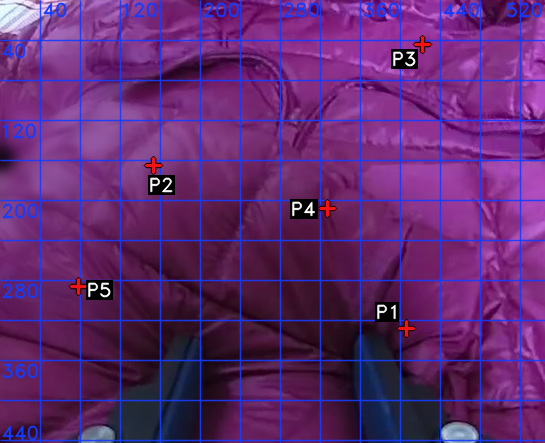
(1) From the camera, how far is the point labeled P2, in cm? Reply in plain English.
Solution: About 13.4 cm.
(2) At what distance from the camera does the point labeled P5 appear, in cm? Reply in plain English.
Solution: About 11.2 cm.
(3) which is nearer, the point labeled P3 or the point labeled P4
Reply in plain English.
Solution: Should be the point labeled P4.
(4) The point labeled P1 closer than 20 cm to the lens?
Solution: Yep
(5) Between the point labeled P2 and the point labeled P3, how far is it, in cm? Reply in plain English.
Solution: ~15.9 cm
